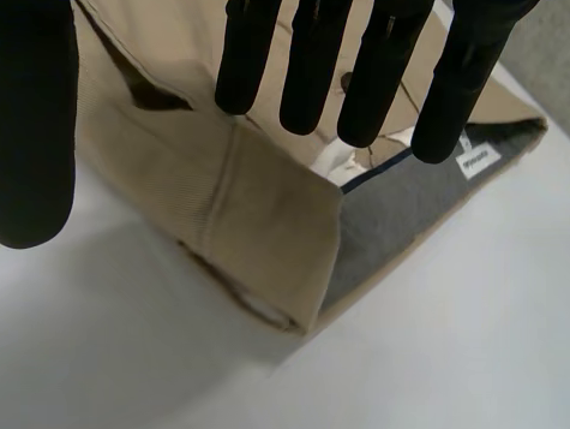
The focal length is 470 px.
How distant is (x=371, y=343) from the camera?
19.9 centimetres

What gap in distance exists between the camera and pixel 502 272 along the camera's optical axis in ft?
0.951

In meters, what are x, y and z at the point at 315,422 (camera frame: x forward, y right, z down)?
(0.162, 0.010, 0.072)

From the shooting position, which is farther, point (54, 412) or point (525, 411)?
point (525, 411)

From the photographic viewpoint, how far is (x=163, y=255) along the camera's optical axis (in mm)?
164

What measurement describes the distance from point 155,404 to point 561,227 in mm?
355

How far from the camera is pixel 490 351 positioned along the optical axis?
0.790ft

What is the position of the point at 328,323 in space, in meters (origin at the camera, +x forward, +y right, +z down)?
(0.190, 0.017, 0.044)

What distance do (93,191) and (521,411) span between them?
216 millimetres

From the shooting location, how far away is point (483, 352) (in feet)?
0.778

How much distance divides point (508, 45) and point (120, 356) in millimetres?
592

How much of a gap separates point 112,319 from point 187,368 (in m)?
0.028

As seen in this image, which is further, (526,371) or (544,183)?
(544,183)

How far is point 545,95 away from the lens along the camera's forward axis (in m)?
0.567

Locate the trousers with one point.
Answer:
(228, 196)

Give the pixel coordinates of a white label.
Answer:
[478,160]

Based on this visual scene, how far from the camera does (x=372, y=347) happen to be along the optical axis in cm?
19.8

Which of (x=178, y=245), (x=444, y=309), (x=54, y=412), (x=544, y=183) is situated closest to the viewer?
(x=54, y=412)

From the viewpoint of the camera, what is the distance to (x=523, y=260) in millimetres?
313
